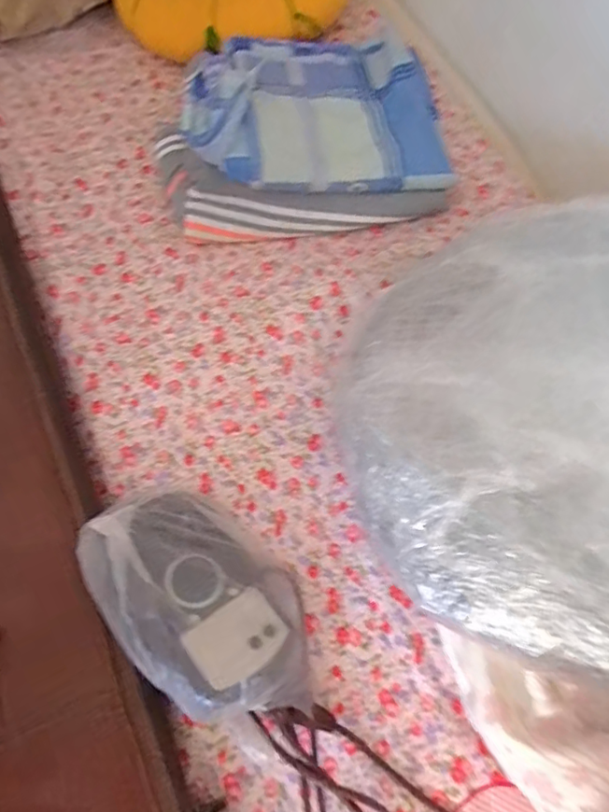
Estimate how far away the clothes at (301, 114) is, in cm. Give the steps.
Edges: (180, 116), (437, 116)
True size: about 31.3 cm
Apparent size = 437 - 180 = 257 px
Focal length: about 530 px
Distance = focal length * true size / apparent size = 530 * 31.3 / 257 = 64.5 cm
